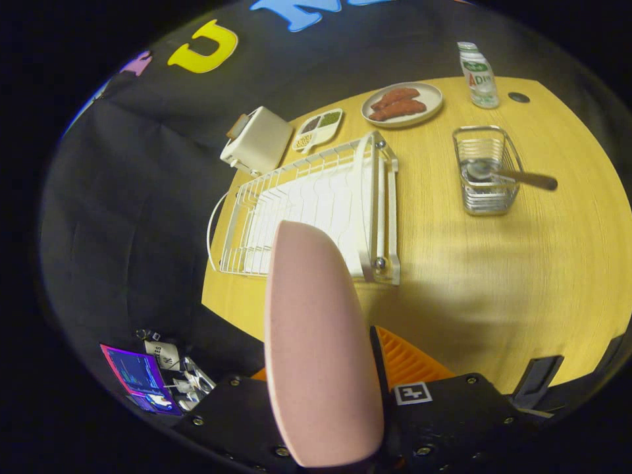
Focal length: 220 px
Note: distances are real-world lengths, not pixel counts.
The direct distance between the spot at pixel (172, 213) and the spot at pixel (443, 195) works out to 1104mm.
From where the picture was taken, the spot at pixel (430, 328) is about 239mm away.
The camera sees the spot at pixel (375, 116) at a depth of 413mm.
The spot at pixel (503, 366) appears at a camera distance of 144mm.
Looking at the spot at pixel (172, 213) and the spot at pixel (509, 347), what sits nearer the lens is the spot at pixel (509, 347).
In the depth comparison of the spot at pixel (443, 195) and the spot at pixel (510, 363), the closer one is the spot at pixel (510, 363).
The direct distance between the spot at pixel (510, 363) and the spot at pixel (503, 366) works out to 11mm.
